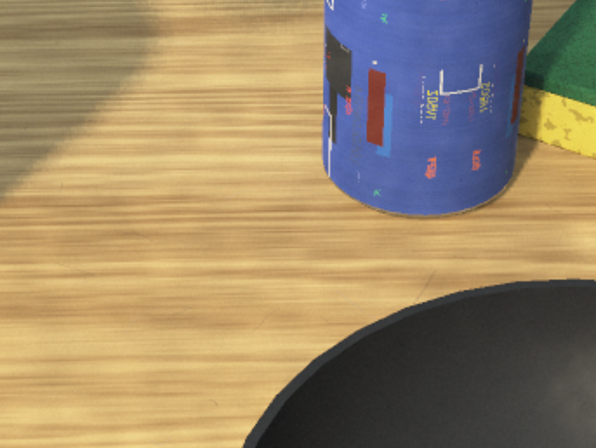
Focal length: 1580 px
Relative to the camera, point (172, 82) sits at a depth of 591 millimetres.
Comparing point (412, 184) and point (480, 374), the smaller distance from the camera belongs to point (480, 374).
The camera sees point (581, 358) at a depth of 423 millimetres.
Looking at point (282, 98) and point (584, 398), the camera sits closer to point (584, 398).
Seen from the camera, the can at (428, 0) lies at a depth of 470 millimetres.
